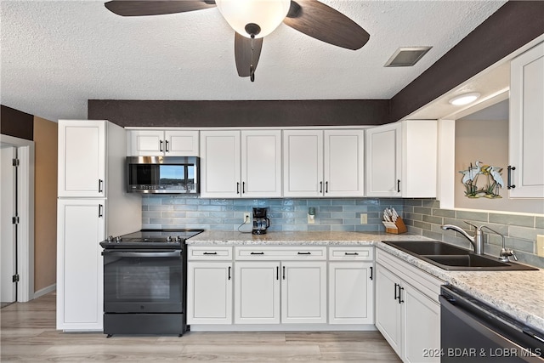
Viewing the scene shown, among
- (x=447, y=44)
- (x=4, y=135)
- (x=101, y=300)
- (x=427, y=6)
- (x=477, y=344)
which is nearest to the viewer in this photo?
(x=477, y=344)

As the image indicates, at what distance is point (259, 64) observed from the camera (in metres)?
2.20

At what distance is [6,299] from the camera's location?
136 inches

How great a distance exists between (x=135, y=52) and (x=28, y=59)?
850 millimetres

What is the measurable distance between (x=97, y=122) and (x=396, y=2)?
2.57 m

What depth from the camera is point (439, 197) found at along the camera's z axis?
8.53 feet

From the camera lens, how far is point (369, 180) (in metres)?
2.94

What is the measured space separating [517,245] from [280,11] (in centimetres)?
196

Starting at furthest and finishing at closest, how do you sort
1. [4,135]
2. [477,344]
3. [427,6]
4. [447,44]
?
[4,135] > [447,44] > [427,6] > [477,344]

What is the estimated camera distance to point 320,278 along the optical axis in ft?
8.64

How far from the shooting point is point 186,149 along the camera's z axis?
118 inches

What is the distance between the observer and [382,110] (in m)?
3.03

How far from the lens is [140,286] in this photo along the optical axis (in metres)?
2.59

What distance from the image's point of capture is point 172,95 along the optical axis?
290 centimetres

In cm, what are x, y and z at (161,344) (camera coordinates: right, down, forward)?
(-97, 143, 247)

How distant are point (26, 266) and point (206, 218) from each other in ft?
7.82

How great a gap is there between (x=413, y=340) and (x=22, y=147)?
4.60 m

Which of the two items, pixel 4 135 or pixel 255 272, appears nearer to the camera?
pixel 255 272

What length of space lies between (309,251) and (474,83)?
5.88 feet

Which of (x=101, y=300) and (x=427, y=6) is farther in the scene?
(x=101, y=300)

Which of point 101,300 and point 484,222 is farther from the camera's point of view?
point 101,300

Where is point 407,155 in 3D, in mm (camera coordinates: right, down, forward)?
(1263, -245, 2623)

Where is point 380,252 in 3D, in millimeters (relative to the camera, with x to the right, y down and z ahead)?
(967, 637, 2512)
